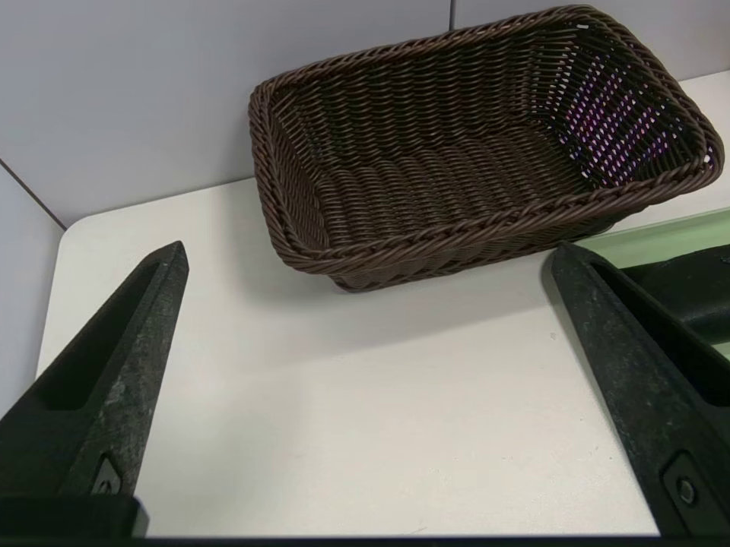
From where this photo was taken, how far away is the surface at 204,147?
17.6 inches.
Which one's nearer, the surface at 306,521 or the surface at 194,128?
The surface at 306,521.
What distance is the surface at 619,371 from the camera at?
3.8 inches.
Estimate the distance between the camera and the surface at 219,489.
13.1 inches.
